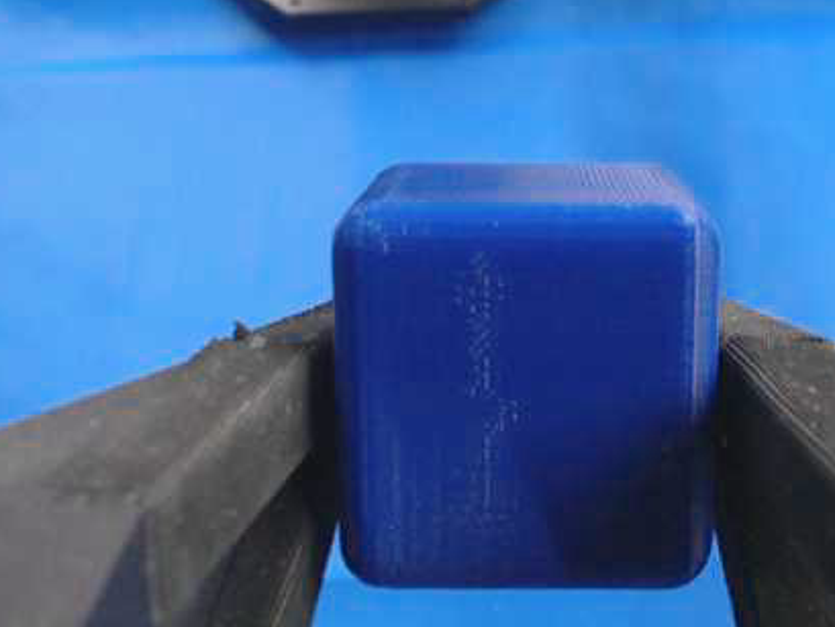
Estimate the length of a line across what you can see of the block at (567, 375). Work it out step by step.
Actual span: about 3.8 cm
Opposite edges: (335, 375), (715, 375)
Span in pixels = 715 - 335 = 380 px
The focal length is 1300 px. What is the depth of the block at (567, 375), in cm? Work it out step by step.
Depth = focal length * actual span / span in pixels = 1300 * 3.8 / 380 = 13.0 cm
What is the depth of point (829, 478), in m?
0.10
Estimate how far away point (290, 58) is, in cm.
61.2
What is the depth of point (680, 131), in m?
0.59
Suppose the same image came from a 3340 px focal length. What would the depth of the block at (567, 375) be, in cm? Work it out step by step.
Depth = focal length * actual span / span in pixels = 3340 * 3.8 / 380 = 33.4 cm
